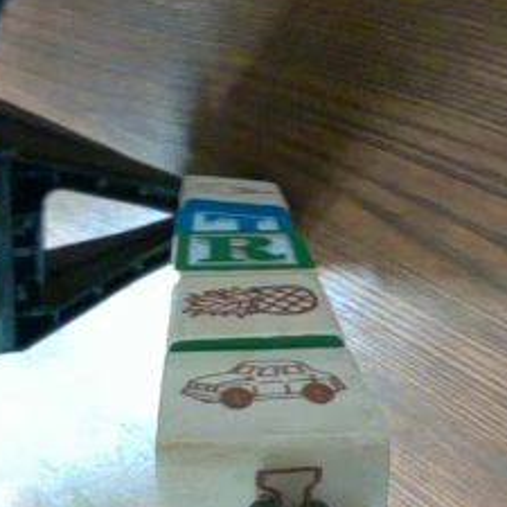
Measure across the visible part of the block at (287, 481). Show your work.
Real span ≈ 2.9 cm
Endpoints: (159, 484), (387, 479)
Span in pixels = √((387 − 159)² + (484 − 479)²) = 228 px
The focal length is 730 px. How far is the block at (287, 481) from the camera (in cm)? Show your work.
Depth = focal length × real span ÷ span in pixels = 730 × 2.9 ÷ 228 = 9.3 cm
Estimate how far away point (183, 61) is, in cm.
25.4
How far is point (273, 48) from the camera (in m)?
0.23
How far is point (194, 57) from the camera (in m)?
0.25
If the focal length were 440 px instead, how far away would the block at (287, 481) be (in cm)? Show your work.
Depth = focal length × real span ÷ span in pixels = 440 × 2.9 ÷ 228 = 5.6 cm
